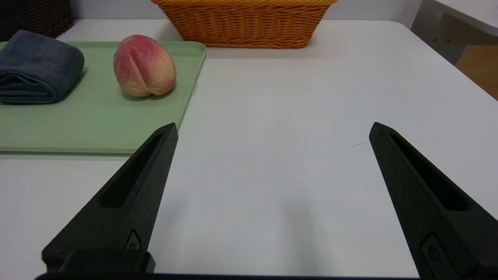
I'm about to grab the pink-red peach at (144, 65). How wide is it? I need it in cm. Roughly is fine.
7cm
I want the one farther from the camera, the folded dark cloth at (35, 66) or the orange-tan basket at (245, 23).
the orange-tan basket
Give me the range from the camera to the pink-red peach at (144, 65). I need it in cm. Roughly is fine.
29cm
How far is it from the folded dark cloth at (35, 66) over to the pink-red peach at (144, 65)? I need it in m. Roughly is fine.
0.14m
